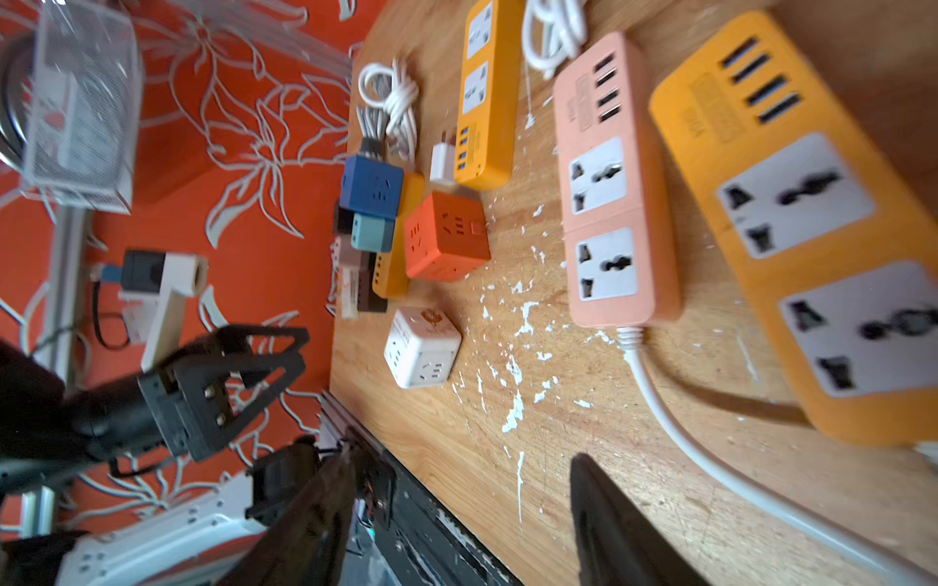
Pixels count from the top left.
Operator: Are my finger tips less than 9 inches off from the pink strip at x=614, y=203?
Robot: yes
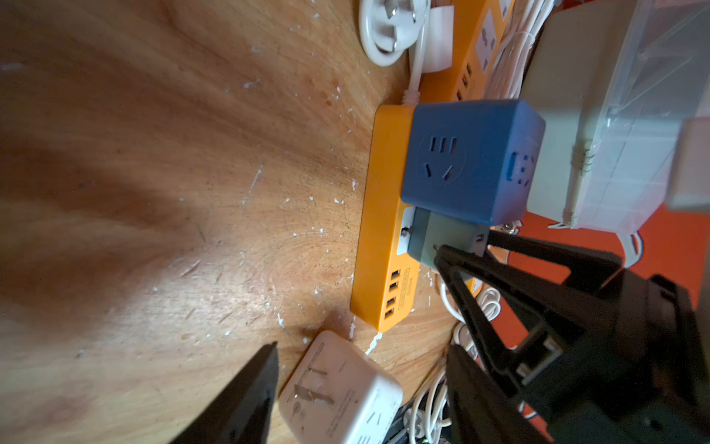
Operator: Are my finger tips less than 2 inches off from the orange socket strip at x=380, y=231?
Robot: no
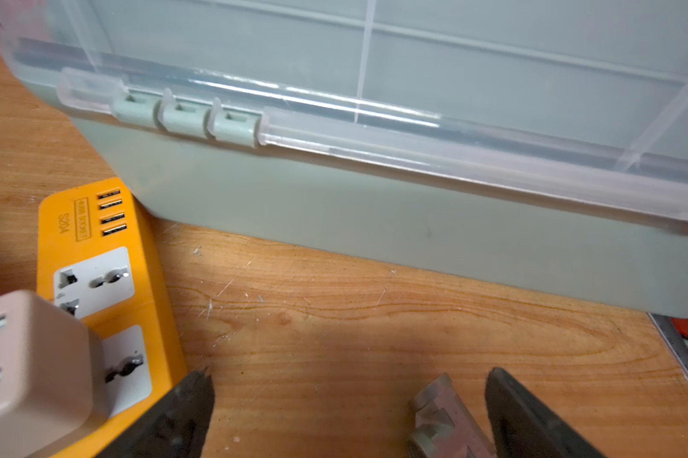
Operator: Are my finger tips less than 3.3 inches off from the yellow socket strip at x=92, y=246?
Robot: no
